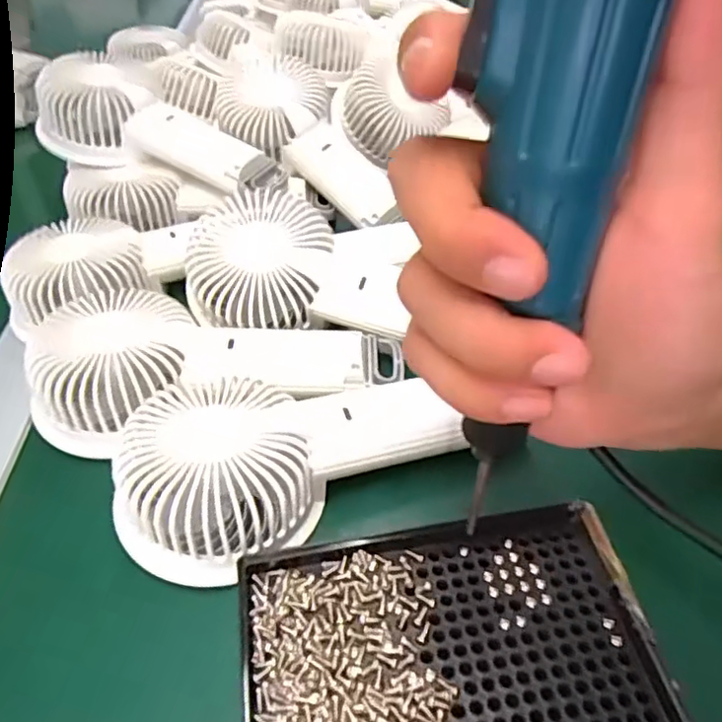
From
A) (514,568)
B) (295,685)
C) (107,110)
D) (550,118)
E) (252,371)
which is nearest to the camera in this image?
(550,118)

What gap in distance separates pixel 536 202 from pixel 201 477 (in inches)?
6.46

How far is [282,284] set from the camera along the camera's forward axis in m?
0.320

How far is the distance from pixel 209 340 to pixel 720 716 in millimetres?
256

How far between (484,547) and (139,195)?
0.311m

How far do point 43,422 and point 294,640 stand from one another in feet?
0.544

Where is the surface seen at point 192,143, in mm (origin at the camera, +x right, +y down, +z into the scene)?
(-109, -141, 399)

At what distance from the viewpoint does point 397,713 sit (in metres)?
0.198

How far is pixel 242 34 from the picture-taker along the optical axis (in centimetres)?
53.5

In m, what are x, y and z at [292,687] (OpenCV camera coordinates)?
(-0.023, 0.108, 0.203)

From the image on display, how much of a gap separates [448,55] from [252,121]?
1.010ft

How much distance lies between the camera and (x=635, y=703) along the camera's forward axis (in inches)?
7.88

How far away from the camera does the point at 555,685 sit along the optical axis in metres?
0.205

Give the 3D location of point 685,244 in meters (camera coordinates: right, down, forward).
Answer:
(0.077, -0.028, 0.146)

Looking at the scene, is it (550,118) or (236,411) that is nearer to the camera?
(550,118)

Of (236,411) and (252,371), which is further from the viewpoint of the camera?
(252,371)

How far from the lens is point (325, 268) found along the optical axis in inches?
12.63

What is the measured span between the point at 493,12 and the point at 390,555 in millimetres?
185

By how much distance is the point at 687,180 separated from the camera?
142 millimetres

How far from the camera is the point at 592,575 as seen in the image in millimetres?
232

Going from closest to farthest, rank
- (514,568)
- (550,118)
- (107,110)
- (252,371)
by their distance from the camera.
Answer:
1. (550,118)
2. (514,568)
3. (252,371)
4. (107,110)

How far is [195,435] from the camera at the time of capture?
0.246 meters

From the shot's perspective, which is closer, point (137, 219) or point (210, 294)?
point (210, 294)
